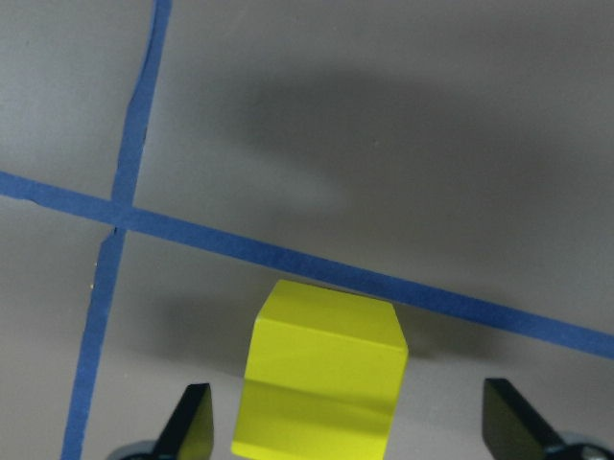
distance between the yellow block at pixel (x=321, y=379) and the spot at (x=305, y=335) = 15 millimeters
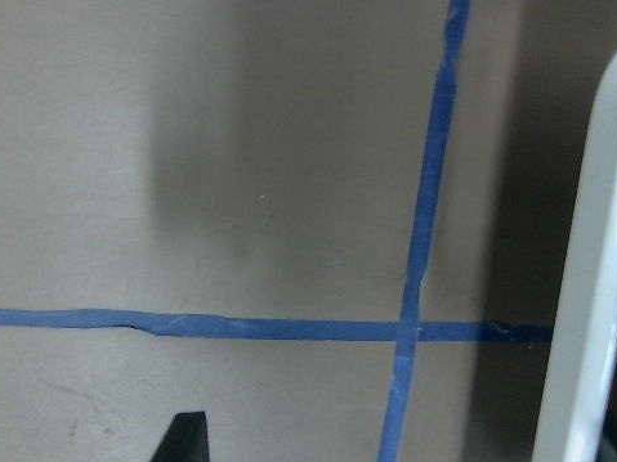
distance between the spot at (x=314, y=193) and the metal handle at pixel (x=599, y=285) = 140 millimeters
